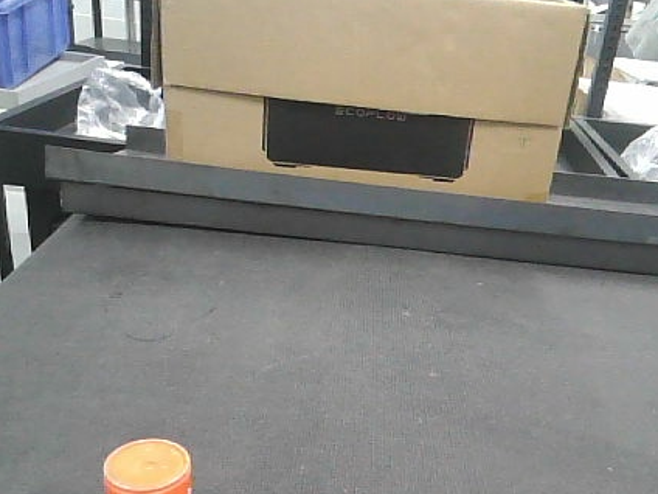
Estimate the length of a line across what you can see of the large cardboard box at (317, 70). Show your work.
Real size ≈ 46.2 cm
Endpoints: (163, 55), (570, 97)
Size in the image = √((570 − 163)² + (97 − 55)²) = 409 px
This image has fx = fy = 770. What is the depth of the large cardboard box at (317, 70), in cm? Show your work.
Depth = focal length × real size ÷ size in the image = 770 × 46.2 ÷ 409 = 87.0 cm
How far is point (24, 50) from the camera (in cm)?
151.4
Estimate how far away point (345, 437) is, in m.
0.601
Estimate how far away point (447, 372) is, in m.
0.701
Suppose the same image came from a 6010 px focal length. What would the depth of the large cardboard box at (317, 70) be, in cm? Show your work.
Depth = focal length × real size ÷ size in the image = 6010 × 46.2 ÷ 409 = 678.9 cm
